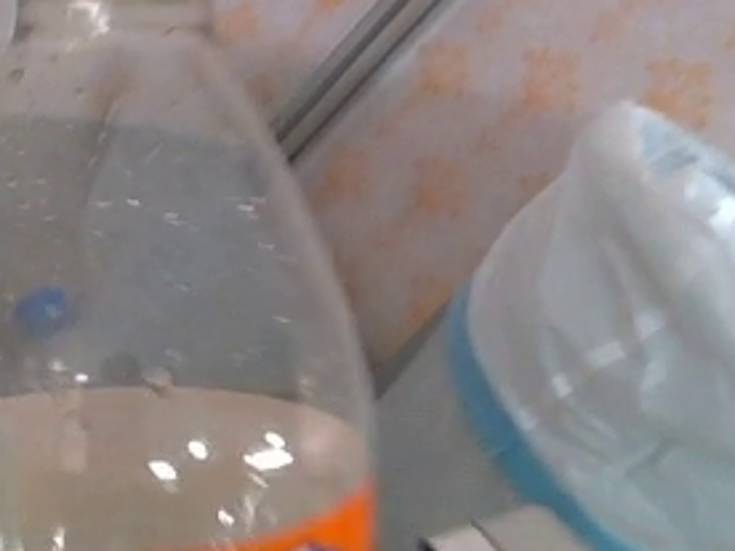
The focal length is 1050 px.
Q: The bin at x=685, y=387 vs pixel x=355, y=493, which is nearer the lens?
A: Pixel x=355, y=493.
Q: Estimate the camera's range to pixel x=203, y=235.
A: 13.2 cm.
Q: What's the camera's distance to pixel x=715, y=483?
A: 47.8 cm.
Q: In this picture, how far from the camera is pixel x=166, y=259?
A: 12.8 cm.
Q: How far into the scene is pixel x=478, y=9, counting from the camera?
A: 82.5 cm.
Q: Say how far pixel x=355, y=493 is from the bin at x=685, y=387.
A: 35.4 cm.
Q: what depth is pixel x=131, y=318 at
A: 12.5 cm.
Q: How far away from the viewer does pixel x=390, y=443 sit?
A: 62.8 cm.
